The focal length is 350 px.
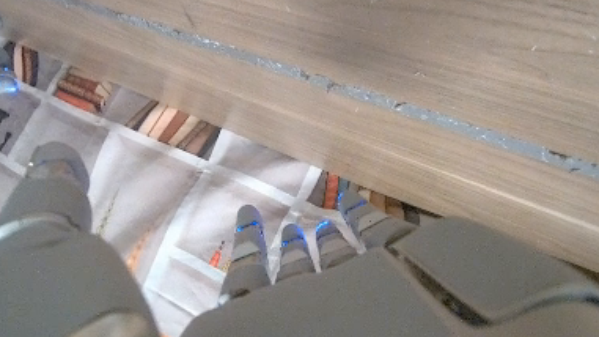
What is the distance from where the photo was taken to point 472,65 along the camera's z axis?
8.48 inches

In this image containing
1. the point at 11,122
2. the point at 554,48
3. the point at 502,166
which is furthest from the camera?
the point at 11,122

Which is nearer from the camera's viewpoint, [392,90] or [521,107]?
[521,107]

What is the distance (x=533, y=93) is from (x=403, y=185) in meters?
0.245

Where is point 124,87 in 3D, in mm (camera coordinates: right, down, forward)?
(-338, -142, 668)

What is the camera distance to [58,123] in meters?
0.703

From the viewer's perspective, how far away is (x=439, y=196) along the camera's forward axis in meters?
0.430

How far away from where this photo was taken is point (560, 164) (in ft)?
0.864

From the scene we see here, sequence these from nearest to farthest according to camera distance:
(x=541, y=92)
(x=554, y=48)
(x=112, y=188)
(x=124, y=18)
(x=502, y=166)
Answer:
1. (x=554, y=48)
2. (x=541, y=92)
3. (x=502, y=166)
4. (x=124, y=18)
5. (x=112, y=188)

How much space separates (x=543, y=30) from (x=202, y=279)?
508 mm

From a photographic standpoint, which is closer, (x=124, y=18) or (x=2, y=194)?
(x=124, y=18)

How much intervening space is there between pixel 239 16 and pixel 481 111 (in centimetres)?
18.6

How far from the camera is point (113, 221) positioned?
617mm

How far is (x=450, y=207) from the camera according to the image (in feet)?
1.456

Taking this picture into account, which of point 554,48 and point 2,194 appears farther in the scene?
point 2,194

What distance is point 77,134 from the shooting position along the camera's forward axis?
680 millimetres

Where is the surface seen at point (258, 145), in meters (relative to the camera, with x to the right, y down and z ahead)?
(-0.071, -0.034, 0.599)

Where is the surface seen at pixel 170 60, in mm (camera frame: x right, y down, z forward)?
(-159, -120, 428)

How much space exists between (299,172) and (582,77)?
16.38 inches

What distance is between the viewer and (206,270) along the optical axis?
1.802 ft

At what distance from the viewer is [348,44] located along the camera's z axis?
24.8cm

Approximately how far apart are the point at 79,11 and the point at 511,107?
1.508 feet

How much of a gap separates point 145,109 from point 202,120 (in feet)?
0.410
